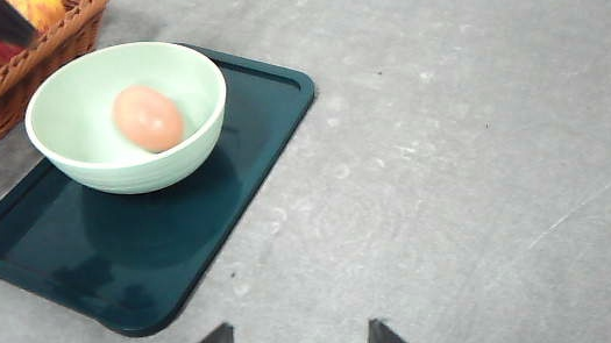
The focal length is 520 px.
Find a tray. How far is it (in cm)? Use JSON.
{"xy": [121, 259], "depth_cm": 35.1}
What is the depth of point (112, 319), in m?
0.319
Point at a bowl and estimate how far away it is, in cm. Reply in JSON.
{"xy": [70, 126], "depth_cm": 38.7}
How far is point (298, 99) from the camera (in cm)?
44.4
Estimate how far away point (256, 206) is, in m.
0.382
